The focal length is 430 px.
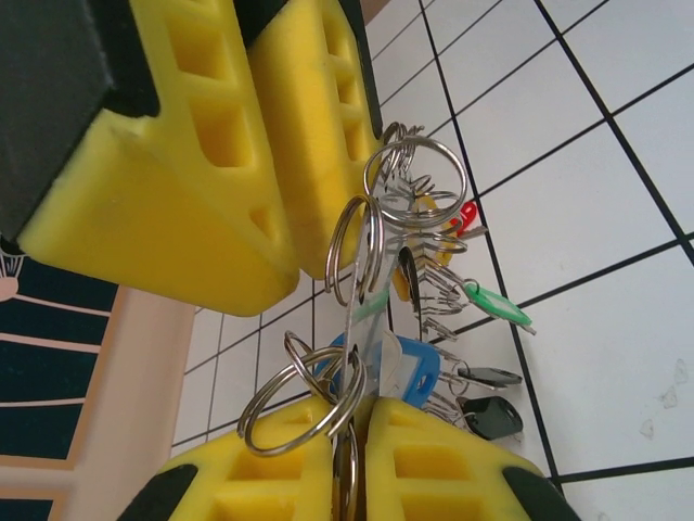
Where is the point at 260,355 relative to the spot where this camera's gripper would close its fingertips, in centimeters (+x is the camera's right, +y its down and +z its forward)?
(-9.7, 7.1, 39.5)

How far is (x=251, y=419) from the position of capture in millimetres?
79

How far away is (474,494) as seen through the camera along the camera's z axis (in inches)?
2.28

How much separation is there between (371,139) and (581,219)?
21.5 centimetres

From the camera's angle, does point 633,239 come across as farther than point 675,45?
No

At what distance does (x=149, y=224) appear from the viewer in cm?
5.9

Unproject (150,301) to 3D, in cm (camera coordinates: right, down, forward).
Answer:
(-31.5, 6.2, 69.0)

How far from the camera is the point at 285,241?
71 millimetres

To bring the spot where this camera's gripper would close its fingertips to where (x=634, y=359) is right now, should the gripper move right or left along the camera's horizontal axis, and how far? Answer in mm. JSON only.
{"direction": "right", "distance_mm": 146}

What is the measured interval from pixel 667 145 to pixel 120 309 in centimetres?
68.1

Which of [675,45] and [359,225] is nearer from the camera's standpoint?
[359,225]

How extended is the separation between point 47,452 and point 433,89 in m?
0.613

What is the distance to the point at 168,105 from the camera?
0.175 ft

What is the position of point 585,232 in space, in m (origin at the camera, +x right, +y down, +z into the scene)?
(0.147, -0.018, 0.260)

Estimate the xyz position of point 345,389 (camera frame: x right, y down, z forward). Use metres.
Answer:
(0.000, 0.022, 0.075)

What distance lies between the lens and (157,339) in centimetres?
67.1

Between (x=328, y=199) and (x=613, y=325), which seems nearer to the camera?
(x=328, y=199)

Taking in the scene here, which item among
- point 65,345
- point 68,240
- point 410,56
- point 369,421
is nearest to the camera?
point 68,240

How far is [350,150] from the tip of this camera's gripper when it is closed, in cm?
6.0

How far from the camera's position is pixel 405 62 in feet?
1.607

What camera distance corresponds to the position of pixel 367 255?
8.9cm

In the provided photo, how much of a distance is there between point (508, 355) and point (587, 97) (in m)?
0.186

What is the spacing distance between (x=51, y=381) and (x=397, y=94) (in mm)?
562

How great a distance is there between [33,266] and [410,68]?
0.570 meters

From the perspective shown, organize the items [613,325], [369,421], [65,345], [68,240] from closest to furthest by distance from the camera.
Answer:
[68,240] → [369,421] → [613,325] → [65,345]

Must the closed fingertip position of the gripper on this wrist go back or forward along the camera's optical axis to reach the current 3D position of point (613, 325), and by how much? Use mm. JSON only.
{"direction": "forward", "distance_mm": 136}

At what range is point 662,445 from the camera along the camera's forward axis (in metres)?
0.196
